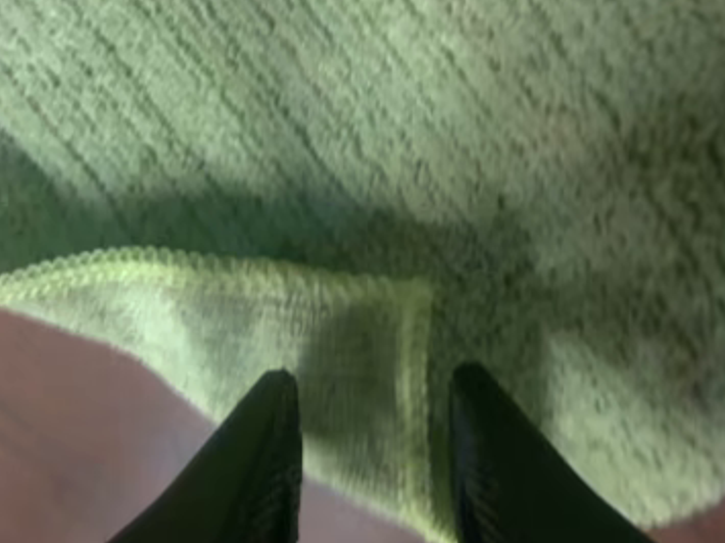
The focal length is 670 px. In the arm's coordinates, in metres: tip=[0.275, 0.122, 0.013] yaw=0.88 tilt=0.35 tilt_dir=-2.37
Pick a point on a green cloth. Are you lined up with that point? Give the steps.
Green cloth: pixel (511, 88)
Spot straight below the gripper: (384, 371)
Error right in the picture ≈ 0.014 m
Error up in the picture ≈ 0.046 m
Picture right, in the arm's axes = (cos(yaw), sin(yaw)) = (cos(0.88), sin(0.88)) = (0.637, 0.771)
Picture up, in the arm's axes = (-sin(yaw), cos(yaw)) = (-0.771, 0.637)
Move = error right · picture right + error up · picture up = 0.014 · (0.637, 0.771) + 0.046 · (-0.771, 0.637) = (-0.027, 0.040) m
New position = tip + move = (0.275, 0.122) + (-0.027, 0.040) = (0.248, 0.162) m
Distance to move = √((-0.027)² + 0.040²) = 0.048 m
Lined up (within 0.02 m)? 0.048 ≥ 0.02, so no
